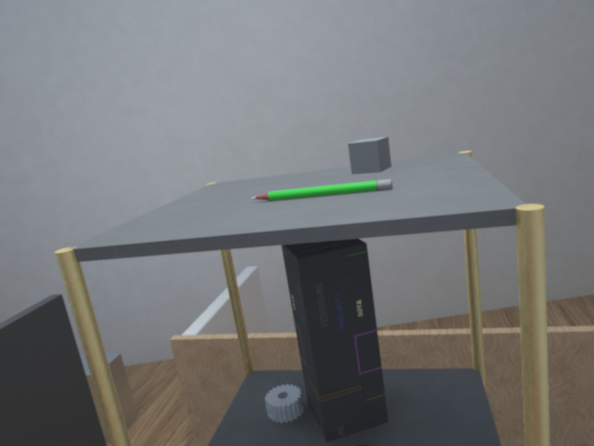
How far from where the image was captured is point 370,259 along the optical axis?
2919 mm

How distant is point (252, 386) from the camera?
60.3 cm

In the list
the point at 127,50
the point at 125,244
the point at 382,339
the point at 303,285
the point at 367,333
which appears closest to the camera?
the point at 125,244

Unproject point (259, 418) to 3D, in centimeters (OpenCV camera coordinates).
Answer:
(-4.5, 23.4, 53.8)

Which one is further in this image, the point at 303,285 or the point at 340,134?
the point at 340,134

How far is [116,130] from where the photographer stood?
8.819 feet

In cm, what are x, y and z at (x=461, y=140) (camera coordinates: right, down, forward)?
(101.2, -50.9, 275.6)

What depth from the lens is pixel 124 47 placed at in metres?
2.583

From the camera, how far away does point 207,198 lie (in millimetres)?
464

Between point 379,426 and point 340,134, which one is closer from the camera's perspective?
point 379,426

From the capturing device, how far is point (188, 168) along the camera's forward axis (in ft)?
9.028

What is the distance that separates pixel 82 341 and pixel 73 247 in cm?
7.1

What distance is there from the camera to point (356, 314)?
0.459m

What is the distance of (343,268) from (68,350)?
1.769 feet

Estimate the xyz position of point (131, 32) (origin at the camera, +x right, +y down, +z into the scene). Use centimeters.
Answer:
(-94.5, -109.0, 256.4)

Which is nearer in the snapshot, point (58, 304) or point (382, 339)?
point (58, 304)

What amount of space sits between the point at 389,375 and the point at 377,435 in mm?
111

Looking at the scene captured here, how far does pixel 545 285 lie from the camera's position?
255 mm

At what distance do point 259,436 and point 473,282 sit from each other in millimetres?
305

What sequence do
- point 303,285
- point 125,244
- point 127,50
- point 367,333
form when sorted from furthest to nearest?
point 127,50
point 367,333
point 303,285
point 125,244

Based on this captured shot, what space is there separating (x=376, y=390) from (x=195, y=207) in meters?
0.274

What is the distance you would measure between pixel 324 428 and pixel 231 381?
0.597 meters

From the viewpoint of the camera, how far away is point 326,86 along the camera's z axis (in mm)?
2662
